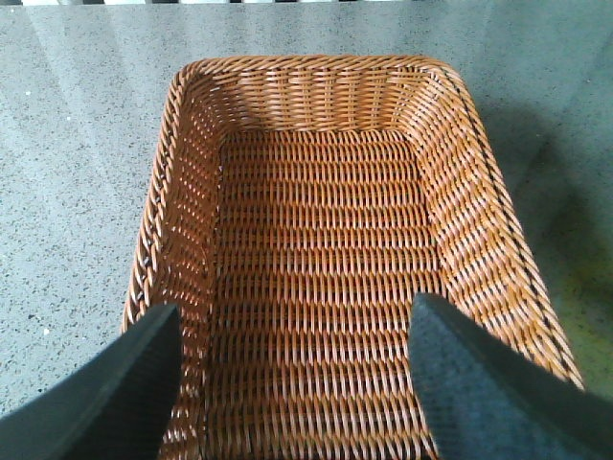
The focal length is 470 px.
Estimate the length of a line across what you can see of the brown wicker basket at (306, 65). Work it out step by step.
Physical span: about 24.2 cm
Edges: (134, 257), (532, 257)
Span in the image = 532 - 134 = 398 px
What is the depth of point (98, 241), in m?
0.369
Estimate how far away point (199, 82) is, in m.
0.398
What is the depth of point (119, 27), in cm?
54.3
